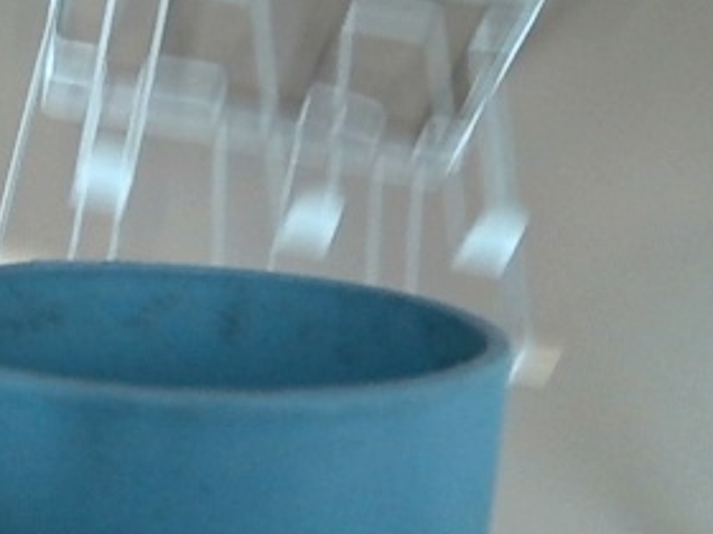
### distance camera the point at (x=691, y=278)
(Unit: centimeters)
67.6 cm

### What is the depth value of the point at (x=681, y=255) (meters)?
0.658 m

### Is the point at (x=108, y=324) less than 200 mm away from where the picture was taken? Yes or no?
yes

